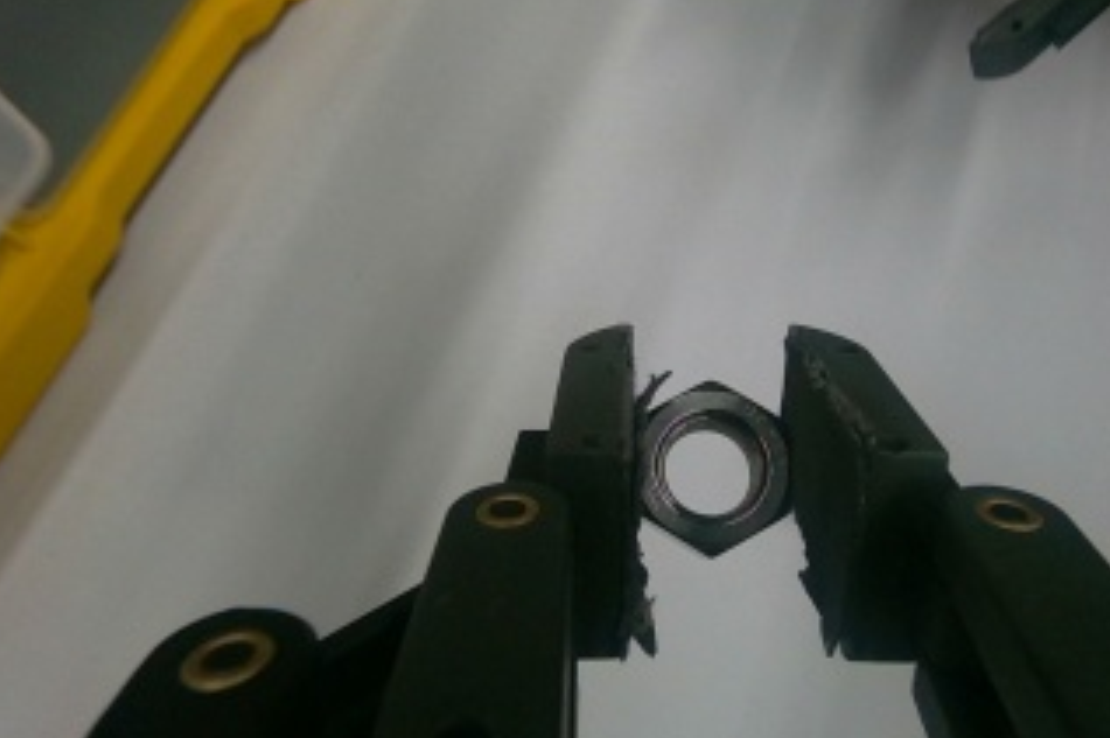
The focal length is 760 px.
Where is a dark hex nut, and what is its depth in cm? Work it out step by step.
Location: (709, 407)
Edge pixels: (714, 386), (714, 554)
Span in the image = 554 - 386 = 168 px
True span ≈ 1.9 cm
Distance from the camera = focal length × true span / span in the image = 760 × 1.9 / 168 = 8.6 cm
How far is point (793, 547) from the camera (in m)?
0.224
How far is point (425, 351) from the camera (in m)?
0.241
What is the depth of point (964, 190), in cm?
27.3
